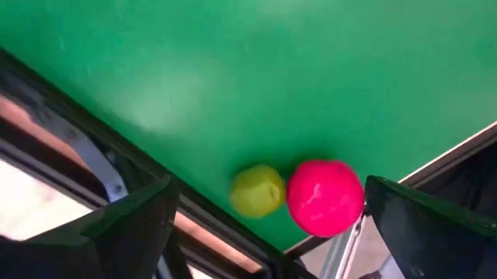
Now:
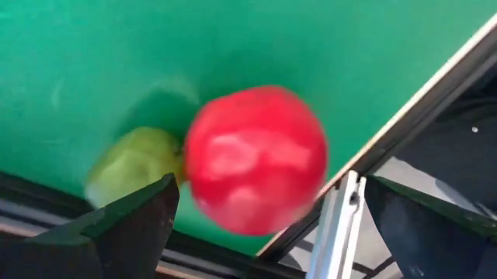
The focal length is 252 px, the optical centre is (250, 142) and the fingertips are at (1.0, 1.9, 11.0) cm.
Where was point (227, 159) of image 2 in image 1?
[312, 197]
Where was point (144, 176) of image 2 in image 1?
[272, 196]
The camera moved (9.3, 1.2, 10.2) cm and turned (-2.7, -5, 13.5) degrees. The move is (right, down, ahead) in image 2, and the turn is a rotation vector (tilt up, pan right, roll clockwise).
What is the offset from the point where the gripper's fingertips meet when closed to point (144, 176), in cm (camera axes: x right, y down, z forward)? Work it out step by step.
Same point in image 1: (272, 196)
Lens distortion: small
With the camera's turn undone = (272, 196) rotated by (2.7, 5, -13.5) degrees = (305, 175)
Parallax in x = 305 − 144 = 161 px
Pixels from centre = 305 − 250 = 55 px
Depth = (focal length × move right − pixels from centre × move ahead) ÷ parallax = (252 × 9.3 − 55 × 10.2) ÷ 161 = (2343.6 − 561) ÷ 161 = 1782.6 ÷ 161 = 11.1 cm
Right of the camera = (x − centre x) × depth ÷ focal length = (144 − 250) × 11.1 ÷ 252 = -4.7 cm
Down from the camera = (y − centre y) × depth ÷ focal length = (176 − 142) × 11.1 ÷ 252 = 1.5 cm
Offset = (right, down, depth) − fingertips = (-4.7, 1.5, 11.1) − (1.0, 1.9, 11.0) = (-5.7, -0.4, 0.1) cm
Between the fingers? no
